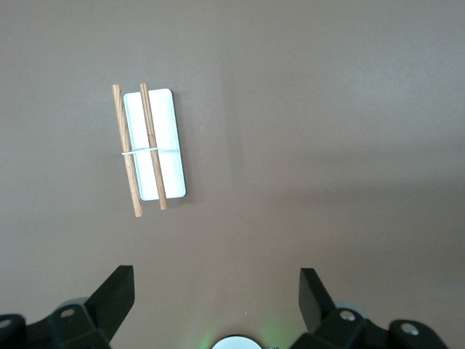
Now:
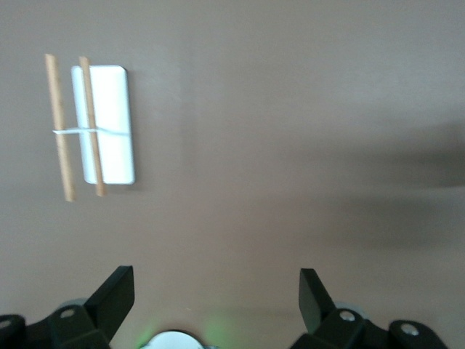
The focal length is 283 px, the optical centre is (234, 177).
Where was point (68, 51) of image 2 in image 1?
[118, 80]
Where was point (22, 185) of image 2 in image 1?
[80, 208]
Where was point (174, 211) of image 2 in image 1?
[226, 218]
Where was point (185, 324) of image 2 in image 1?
[243, 328]
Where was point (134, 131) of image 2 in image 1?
[183, 147]
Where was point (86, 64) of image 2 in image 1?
[146, 89]
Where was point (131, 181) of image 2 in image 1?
[183, 194]
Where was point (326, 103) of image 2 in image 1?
[361, 102]
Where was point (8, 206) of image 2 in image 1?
[68, 230]
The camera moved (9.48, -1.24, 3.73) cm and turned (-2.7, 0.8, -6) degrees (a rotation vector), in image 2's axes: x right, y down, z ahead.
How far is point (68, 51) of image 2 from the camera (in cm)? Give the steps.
Match in image 1: (118, 80)
Lens distortion: small
With the camera's turn undone = (118, 80) rotated by (2.7, -0.8, 6) degrees = (123, 52)
Shift in x = 123 - 68 = 55 px
Pixels from centre = 123 - 234 = -111 px
Depth = (focal length × move right - pixels from centre × move ahead) / shift = (283 × 9.48 - (-111) × 3.73) / 55 = (2682.84 - (-414.03)) / 55 = 3096.87 / 55 = 56.3 cm
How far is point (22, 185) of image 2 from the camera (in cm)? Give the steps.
Match in image 1: (80, 208)
Lens distortion: small
With the camera's turn undone = (80, 208) rotated by (2.7, -0.8, 6) degrees = (74, 178)
Shift in x = 74 - 22 = 52 px
Pixels from centre = 74 - 234 = -160 px
Depth = (focal length × move right - pixels from centre × move ahead) / shift = (283 × 9.48 - (-160) × 3.73) / 52 = (2682.84 - (-596.8)) / 52 = 3279.64 / 52 = 63.1 cm
